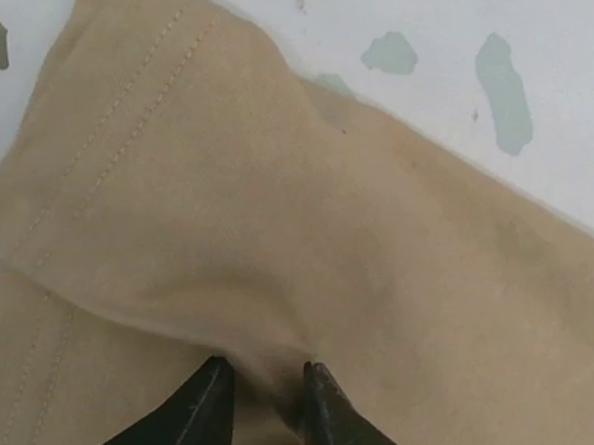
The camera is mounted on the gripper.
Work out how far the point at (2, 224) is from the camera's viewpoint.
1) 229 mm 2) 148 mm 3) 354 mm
2
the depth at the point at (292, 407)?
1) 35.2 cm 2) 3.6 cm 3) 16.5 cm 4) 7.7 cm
3
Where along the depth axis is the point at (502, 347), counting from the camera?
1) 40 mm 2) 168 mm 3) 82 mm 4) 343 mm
2
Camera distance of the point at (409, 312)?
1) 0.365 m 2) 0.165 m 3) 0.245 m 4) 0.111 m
2
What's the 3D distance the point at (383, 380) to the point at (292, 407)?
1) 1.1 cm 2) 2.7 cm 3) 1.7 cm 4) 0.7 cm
2
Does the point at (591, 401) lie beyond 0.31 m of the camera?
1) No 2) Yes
1
